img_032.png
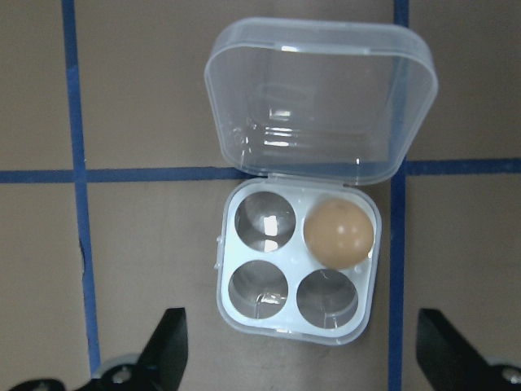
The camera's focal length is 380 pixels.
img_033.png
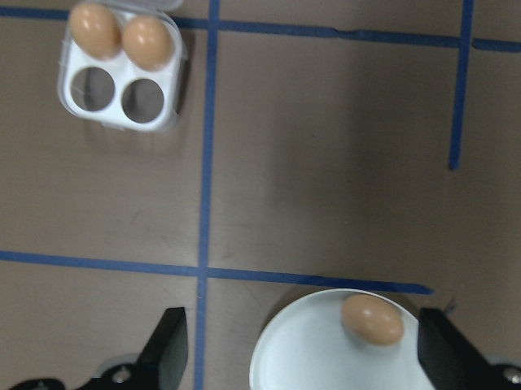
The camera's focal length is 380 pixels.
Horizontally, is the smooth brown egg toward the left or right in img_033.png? Right
